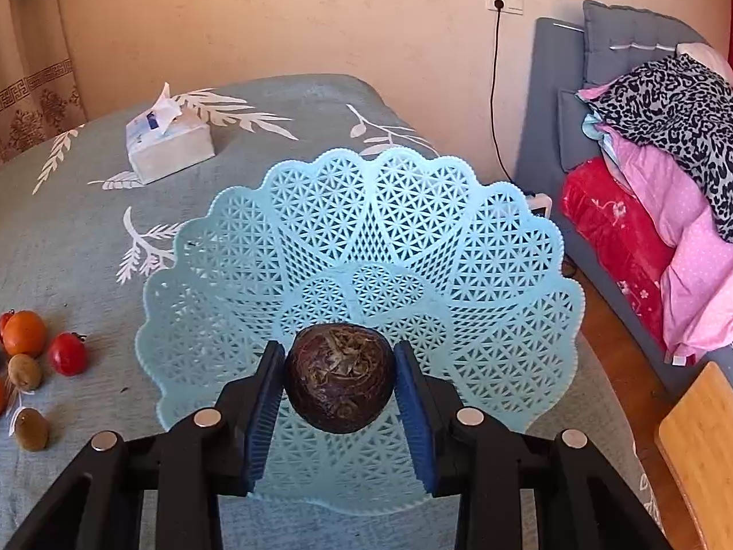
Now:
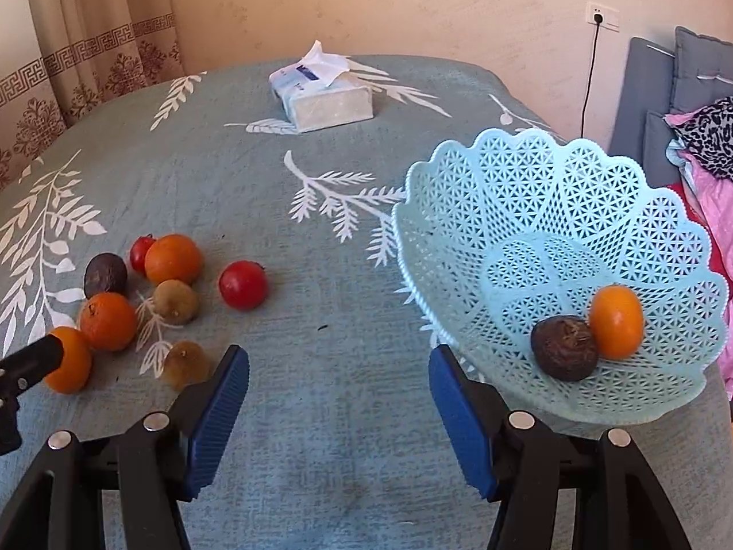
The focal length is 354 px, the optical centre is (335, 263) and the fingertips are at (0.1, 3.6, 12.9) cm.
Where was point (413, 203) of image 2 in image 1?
[180, 265]
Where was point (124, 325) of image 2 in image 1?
out of view
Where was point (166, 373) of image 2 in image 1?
[16, 436]
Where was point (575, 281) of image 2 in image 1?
[385, 315]
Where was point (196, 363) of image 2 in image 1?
[33, 427]
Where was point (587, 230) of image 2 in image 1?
[410, 250]
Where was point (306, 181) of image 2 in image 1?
[136, 239]
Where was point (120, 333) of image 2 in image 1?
out of view
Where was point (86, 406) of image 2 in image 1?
out of view
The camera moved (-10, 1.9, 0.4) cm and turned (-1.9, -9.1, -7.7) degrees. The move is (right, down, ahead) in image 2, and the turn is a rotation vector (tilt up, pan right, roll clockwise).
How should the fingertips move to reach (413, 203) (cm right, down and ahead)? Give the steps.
Same point in image 1: (180, 265)
Lens distortion: small
Corrected for the turn = (180, 265) rotated by (1.9, 9.1, 7.7) degrees = (245, 237)
Parallax in x = 245 - 413 = -168 px
Pixels from centre = 245 - 335 = -90 px
Depth = (focal length · move right - pixels from centre · move ahead) / parallax = (354 · (-10) - (-90) · 0.4) / (-168) = (-3540 - (-36)) / (-168) = -3504 / (-168) = 20.9 cm
Right of the camera ≈ 4.7 cm
Down from the camera ≈ -3.7 cm
From the fingertips = (right, down, depth) - fingertips = (4.7, -3.7, 20.9) - (0.1, 3.6, 12.9) = (4.6, -7.3, 8.0) cm
Would closing now pinch that exact spot? no
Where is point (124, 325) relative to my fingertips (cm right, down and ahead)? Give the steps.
Same point in image 1: out of view, so can't triangulate
Estimated depth ≈ 18.1 cm
Right of the camera ≈ -12.5 cm
Down from the camera ≈ 3.7 cm
From the fingertips = (right, down, depth) - fingertips = (-12.5, 3.7, 18.1) - (0.1, 3.6, 12.9) = (-12.6, 0.1, 5.2) cm
Would closing now pinch that exact spot? no
